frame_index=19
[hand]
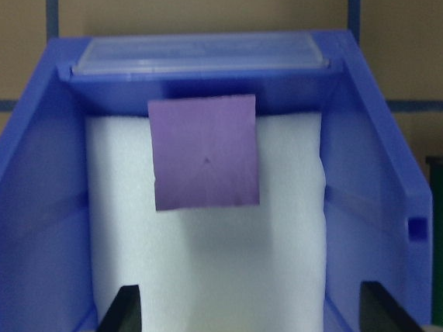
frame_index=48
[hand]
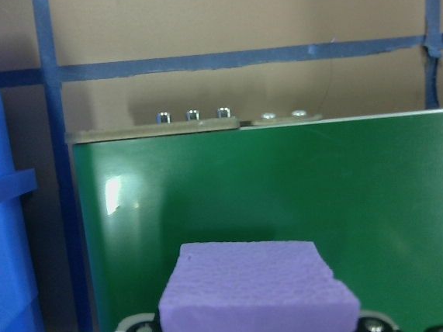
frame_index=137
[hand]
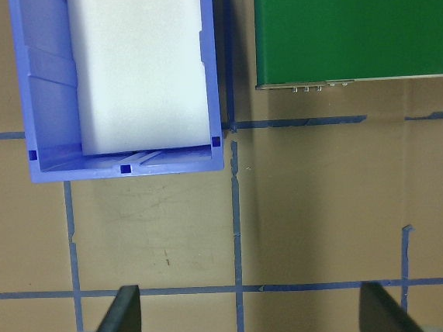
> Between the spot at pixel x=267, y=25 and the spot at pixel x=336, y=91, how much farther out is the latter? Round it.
8 centimetres
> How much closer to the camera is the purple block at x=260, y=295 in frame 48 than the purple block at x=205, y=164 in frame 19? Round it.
8 centimetres
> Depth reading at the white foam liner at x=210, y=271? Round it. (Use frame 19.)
27 centimetres
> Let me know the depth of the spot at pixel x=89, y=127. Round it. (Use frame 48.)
23 centimetres
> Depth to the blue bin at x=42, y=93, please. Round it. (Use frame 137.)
39 centimetres
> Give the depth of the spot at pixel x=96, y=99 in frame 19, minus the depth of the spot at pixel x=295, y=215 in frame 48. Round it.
7 centimetres
